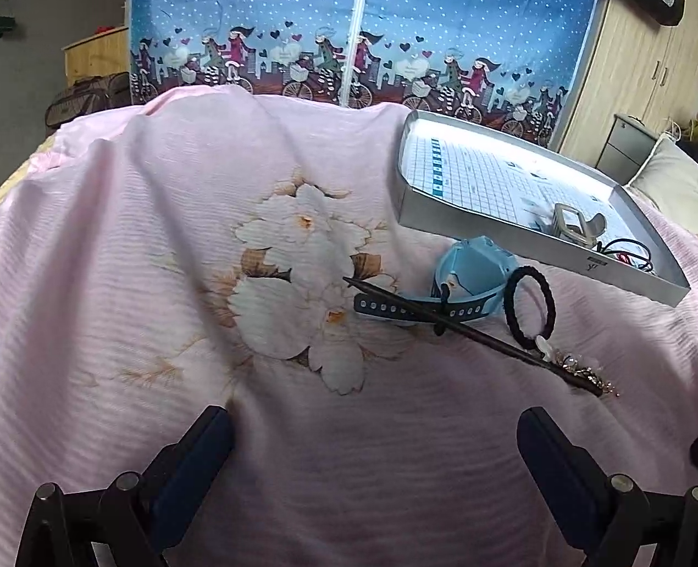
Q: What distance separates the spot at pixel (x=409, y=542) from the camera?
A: 3.6 inches.
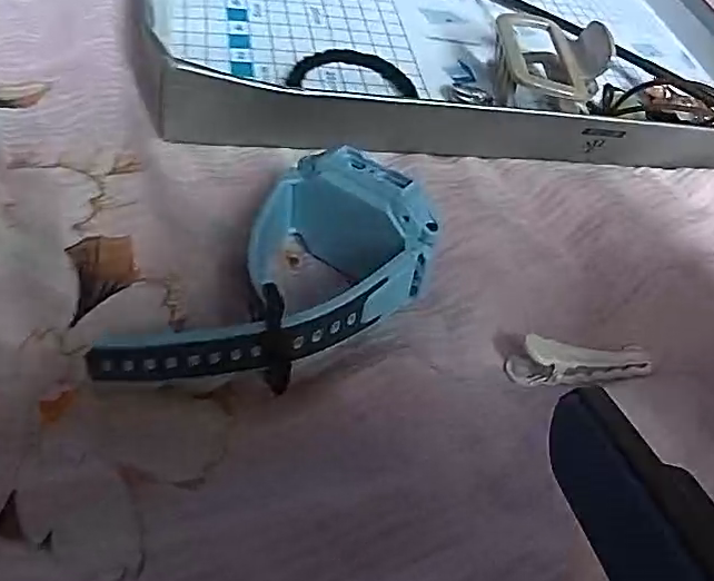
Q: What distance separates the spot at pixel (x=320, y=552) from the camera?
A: 6.0 inches.
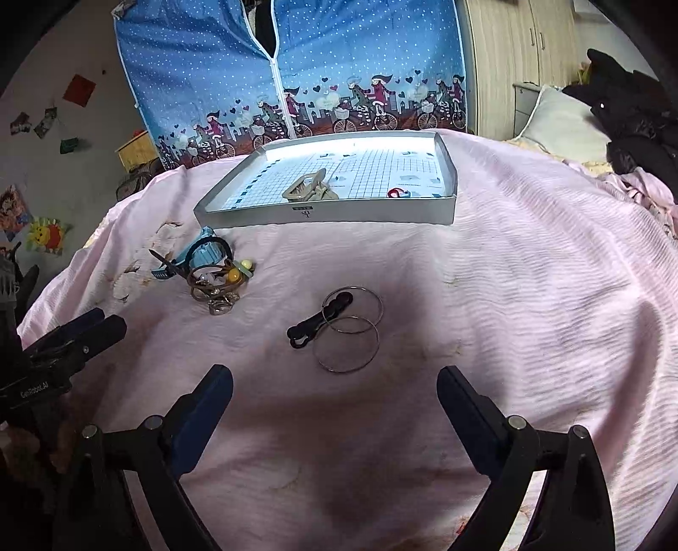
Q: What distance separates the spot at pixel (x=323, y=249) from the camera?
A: 9.8 inches.
